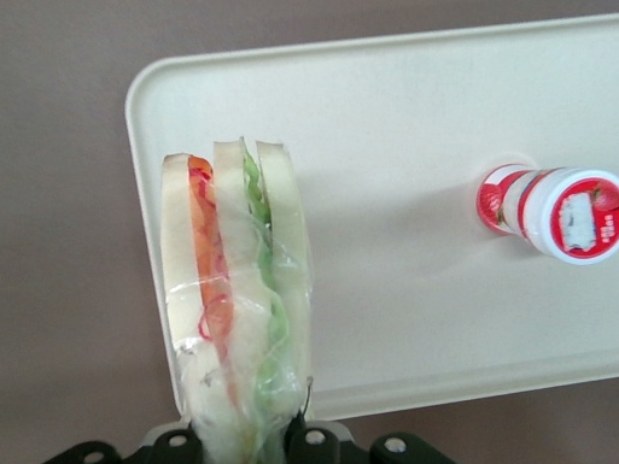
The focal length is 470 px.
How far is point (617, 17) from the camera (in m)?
0.32
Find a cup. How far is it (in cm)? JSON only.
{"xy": [558, 211], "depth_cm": 25.5}
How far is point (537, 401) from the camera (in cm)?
36.3
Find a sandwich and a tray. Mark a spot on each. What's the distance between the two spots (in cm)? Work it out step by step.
Sandwich: at (235, 330), depth ≈ 13.8 cm
Tray: at (398, 113), depth ≈ 31.7 cm
Offset across the image ≈ 14.3 cm
Depth offset = 31.7 − 13.8 = 17.9 cm
Distance = √(offset across the image² + depth offset²) = √(14.3² + 17.9²) = 22.9 cm
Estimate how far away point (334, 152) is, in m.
0.32
